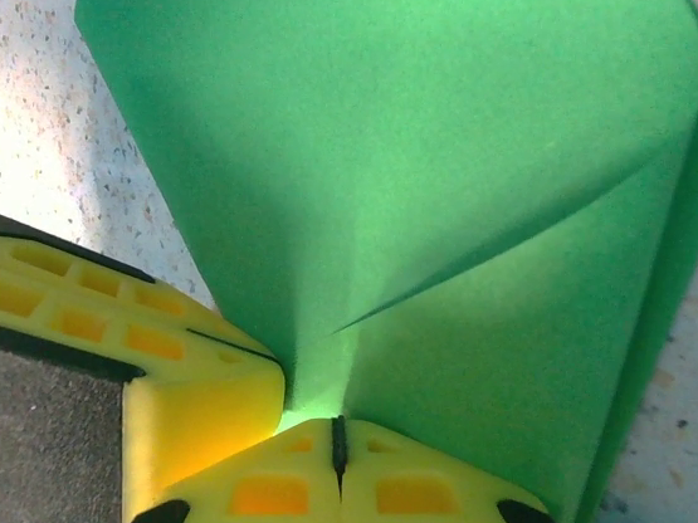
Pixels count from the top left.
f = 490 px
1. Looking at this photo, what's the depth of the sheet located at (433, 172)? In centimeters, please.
7.6 cm
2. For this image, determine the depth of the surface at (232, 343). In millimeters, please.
98 mm
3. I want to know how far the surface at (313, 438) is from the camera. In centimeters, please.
8.2 cm
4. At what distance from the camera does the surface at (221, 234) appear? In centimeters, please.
11.0 cm
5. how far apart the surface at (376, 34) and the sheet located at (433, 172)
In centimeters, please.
2.4 cm
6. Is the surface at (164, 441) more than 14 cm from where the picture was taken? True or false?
false
